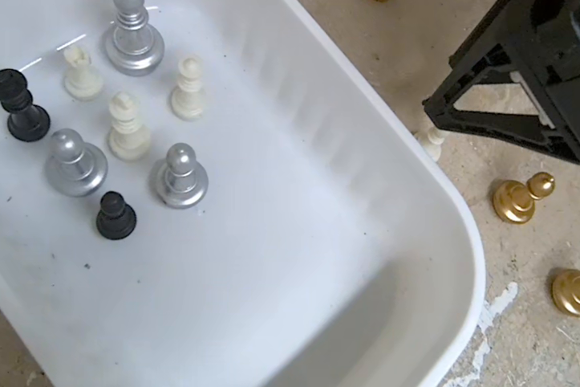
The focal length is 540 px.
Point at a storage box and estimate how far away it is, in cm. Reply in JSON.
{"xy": [267, 314], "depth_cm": 26.2}
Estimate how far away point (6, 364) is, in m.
0.23
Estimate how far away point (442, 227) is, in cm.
24.7
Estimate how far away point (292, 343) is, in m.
0.26
